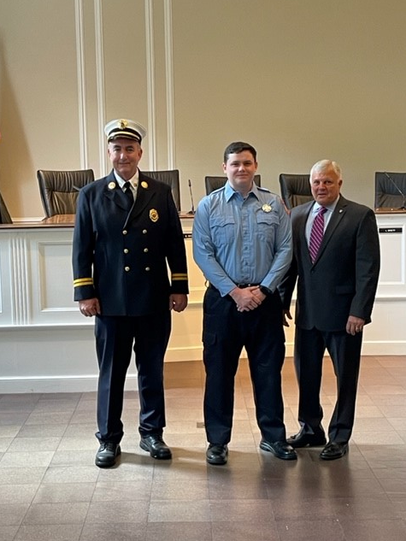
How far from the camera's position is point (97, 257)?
2830mm

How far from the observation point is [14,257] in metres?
3.81

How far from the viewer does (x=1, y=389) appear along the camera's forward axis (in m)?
3.93

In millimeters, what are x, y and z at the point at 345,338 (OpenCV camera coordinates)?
(662, 317, 2839)

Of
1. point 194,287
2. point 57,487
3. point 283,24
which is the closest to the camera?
point 57,487

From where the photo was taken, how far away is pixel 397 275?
15.4 ft

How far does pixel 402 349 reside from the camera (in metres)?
4.75

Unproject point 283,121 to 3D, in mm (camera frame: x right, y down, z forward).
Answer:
(989, -1831, 7536)

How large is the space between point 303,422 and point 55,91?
5.64 m

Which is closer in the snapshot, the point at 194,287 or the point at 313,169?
the point at 313,169

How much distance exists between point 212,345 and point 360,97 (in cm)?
569

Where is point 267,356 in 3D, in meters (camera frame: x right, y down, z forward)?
(0.30, 0.40, 2.83)

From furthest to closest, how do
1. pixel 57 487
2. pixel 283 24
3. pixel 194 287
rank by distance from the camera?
pixel 283 24
pixel 194 287
pixel 57 487

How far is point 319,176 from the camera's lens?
2800mm

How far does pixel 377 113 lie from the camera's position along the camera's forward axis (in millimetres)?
7607

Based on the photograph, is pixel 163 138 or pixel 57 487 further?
pixel 163 138

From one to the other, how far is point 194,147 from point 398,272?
3.59m

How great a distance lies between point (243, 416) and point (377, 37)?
226 inches

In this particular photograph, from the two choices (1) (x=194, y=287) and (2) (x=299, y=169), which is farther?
(2) (x=299, y=169)

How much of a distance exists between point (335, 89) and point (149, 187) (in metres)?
5.36

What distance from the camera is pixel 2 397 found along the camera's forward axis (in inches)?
152

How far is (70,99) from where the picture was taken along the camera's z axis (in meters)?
7.34

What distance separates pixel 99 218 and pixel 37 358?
4.99 feet
